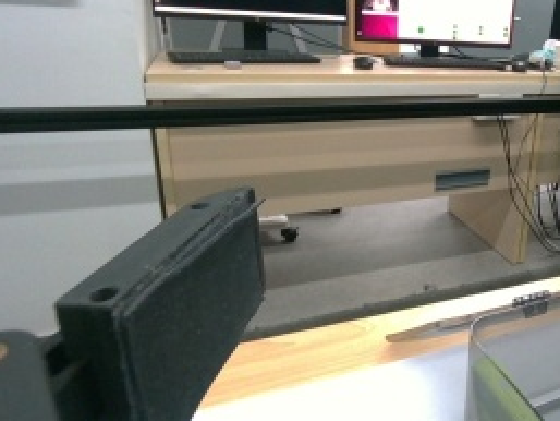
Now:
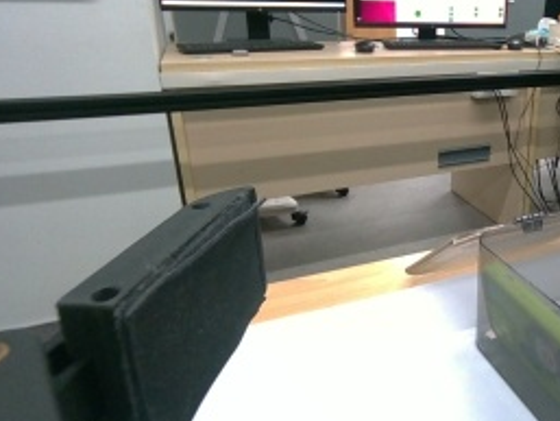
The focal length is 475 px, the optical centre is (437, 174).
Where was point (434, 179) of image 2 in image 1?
[431, 201]
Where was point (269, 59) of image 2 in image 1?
[262, 73]
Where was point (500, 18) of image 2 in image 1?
[504, 38]
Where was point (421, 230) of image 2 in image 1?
[415, 252]
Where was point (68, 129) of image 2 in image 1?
[44, 139]
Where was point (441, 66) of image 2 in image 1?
[442, 86]
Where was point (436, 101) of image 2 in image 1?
[436, 122]
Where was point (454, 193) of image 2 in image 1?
[451, 214]
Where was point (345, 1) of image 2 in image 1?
[346, 14]
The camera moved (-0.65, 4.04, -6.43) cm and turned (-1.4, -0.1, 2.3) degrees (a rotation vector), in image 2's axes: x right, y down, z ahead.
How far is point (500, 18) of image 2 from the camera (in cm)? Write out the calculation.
In image 1: (504, 38)
Lens distortion: small
Corrected for the turn = (504, 38) rotated by (1.4, 0.1, -2.3) degrees = (500, 23)
Parallax in y = 23 - 18 = 5 px, too small to triangulate
Estimated depth ≈ 187.1 cm
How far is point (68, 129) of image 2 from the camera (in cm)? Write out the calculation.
In image 1: (44, 139)
Lens distortion: small
Corrected for the turn = (44, 139) rotated by (1.4, 0.1, -2.3) degrees = (43, 143)
Parallax in x = 43 - 68 = -25 px
Pixels from centre = 43 - 437 = -394 px
Depth = (focal length * move right - pixels from centre * move ahead) / parallax = (475 * (-0.65) - (-394) * (-6.43)) / (-25) = (-308.75 - 2533.42) / (-25) = -2842.17 / (-25) = 113.7 cm
